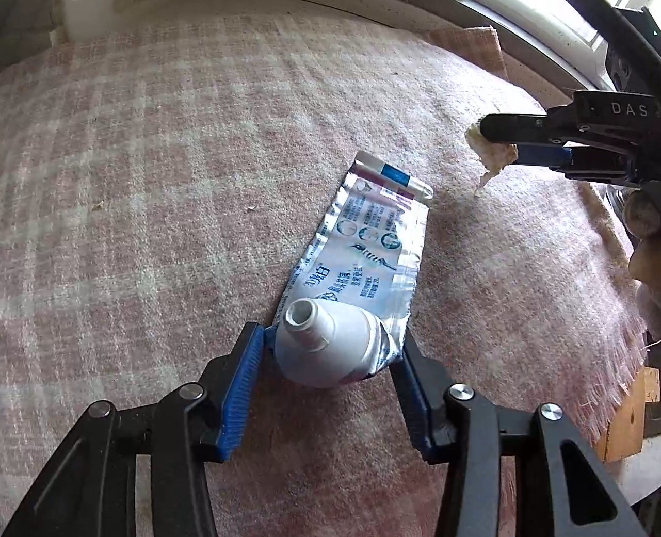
In camera coordinates, the surface at (561,80) has a depth of 34.3 cm.
The range from the camera to the surface at (380,356) is 9.8 cm.
The image puts the surface at (427,140) at a depth of 23.3 cm.
The vector from the surface at (380,356) to the surface at (561,80) has a length of 54.3 cm.
